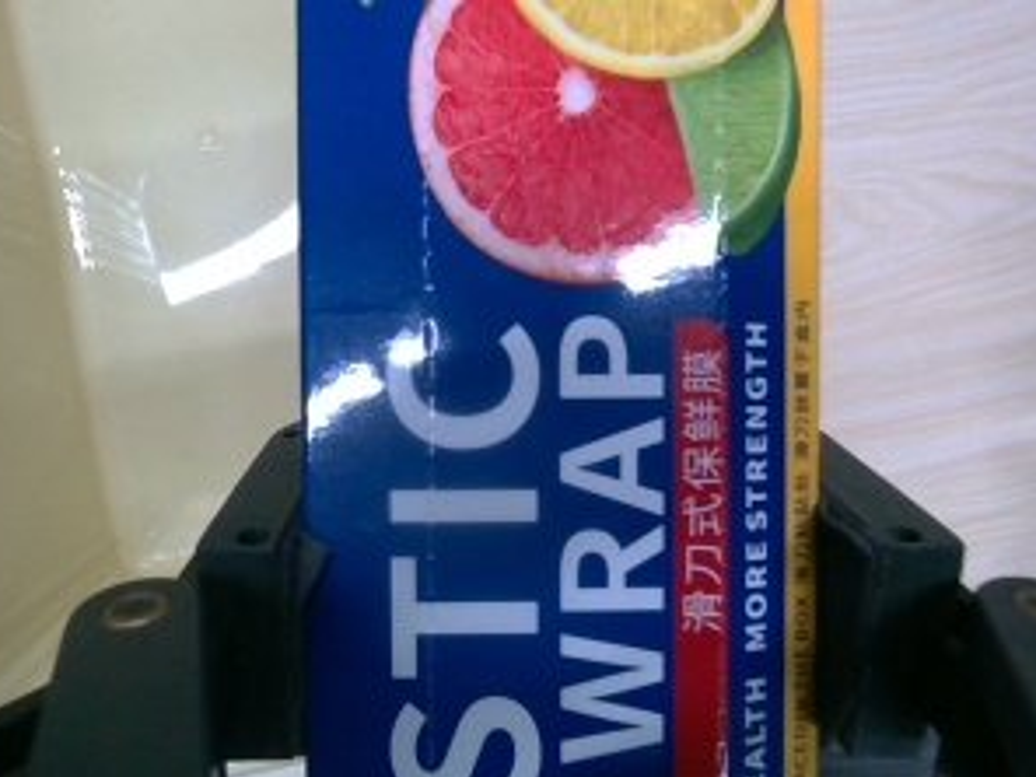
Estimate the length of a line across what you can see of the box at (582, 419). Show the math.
Actual size ≈ 5.3 cm
Endpoints: (306, 419), (817, 419)
Size in pixels = 817 - 306 = 511 px
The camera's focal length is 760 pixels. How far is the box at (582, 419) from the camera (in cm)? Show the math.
Distance = focal length · actual size / size in pixels = 760 · 5.3 / 511 = 7.9 cm
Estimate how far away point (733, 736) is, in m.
0.080
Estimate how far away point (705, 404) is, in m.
0.079
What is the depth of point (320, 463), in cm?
7.8
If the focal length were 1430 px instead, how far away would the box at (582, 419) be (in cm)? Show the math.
Distance = focal length · actual size / size in pixels = 1430 · 5.3 / 511 = 14.8 cm
